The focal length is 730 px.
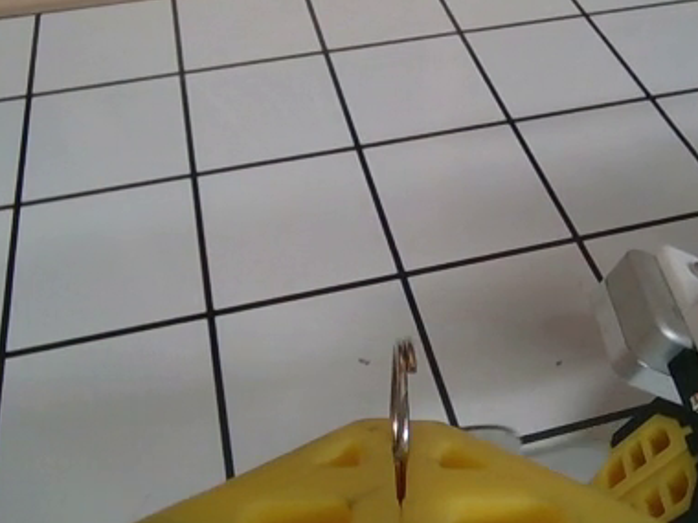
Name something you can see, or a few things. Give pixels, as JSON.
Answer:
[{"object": "thin silvery keyring", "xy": [401, 384]}]

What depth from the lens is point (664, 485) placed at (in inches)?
10.09

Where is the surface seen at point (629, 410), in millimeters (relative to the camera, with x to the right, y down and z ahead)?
(128, 68, 332)

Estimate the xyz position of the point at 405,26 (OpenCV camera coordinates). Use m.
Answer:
(0.041, -0.173, 0.520)

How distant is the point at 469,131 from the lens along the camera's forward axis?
1.471 feet

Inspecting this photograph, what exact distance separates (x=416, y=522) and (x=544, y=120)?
1.376 ft

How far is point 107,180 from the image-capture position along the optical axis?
43.0 cm

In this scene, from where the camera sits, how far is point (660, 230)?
396 millimetres

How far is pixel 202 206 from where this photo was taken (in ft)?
1.363

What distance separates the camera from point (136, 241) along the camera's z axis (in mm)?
401

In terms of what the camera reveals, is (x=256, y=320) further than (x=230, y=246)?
No

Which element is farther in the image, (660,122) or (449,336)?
(660,122)

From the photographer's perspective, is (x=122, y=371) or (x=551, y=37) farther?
(x=551, y=37)

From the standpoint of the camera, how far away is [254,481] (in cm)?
7.7

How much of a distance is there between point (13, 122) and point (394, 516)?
464mm

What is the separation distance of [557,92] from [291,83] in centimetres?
17.8

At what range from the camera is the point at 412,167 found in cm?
43.0

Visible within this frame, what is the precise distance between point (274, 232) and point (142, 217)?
0.076 m
